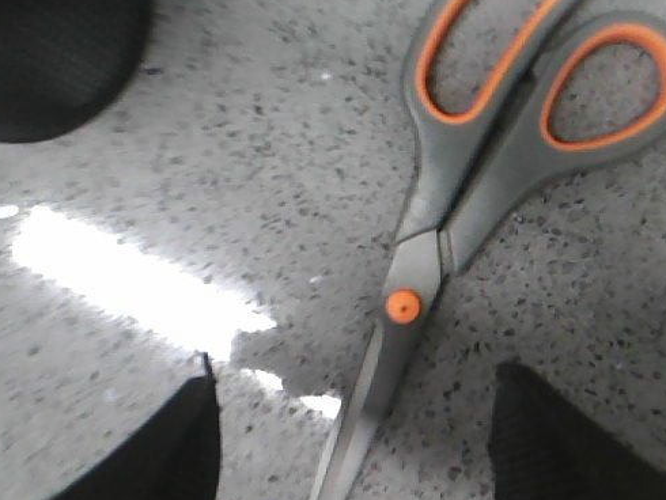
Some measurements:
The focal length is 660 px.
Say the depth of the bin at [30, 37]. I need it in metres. 0.170 metres.
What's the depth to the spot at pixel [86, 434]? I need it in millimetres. 209 millimetres.
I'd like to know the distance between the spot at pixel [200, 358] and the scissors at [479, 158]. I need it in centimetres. 10.4 centimetres.
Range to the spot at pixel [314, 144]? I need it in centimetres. 20.5 centimetres.
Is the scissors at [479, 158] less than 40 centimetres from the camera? Yes.
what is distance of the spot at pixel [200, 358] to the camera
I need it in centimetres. 20.7 centimetres.
